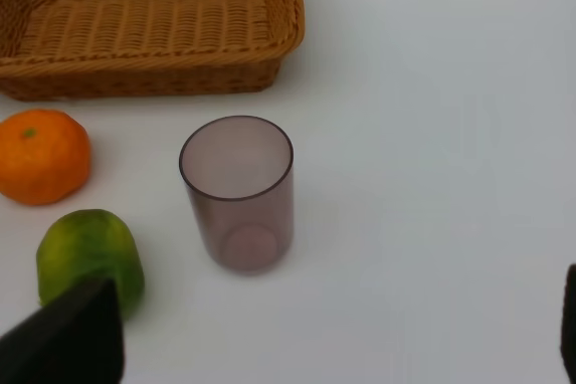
The along-axis distance from the fingertips to the orange at (45, 152) works out to 300 mm.
The side-to-side move that centers the gripper on the cup at (235, 162) is 60 mm left.
The lateral move that lines the hand up with the orange at (45, 152) is 197 mm left.
